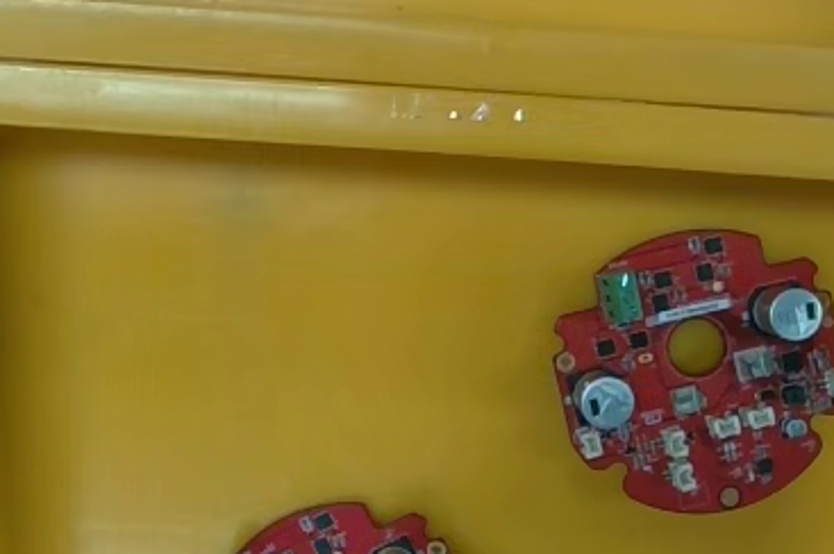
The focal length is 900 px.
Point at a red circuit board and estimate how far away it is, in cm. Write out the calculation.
Pixel: (744, 430)
Endpoints: (668, 238), (735, 506)
Span in the image = √((735 - 668)² + (506 - 238)²) = 276 px
True span ≈ 9.0 cm
Distance = focal length × true span / span in the image = 900 × 9.0 / 276 = 29.3 cm
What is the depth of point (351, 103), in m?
0.212
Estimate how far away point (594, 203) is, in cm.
28.1
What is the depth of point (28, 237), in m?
0.283
